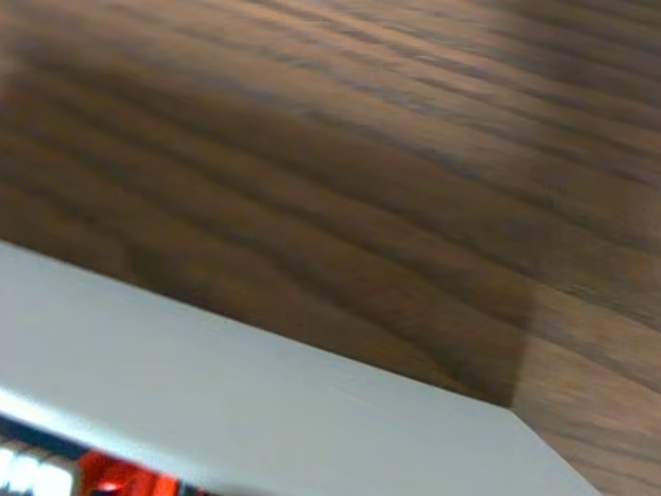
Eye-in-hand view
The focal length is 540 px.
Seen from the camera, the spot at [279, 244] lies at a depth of 152 mm.
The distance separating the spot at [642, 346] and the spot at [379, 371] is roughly 71 mm.
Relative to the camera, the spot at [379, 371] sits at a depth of 145 mm.
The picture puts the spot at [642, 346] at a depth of 144 mm.
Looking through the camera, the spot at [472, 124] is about 151 mm away.
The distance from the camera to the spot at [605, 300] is 146 mm.
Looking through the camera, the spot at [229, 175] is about 154 mm away.
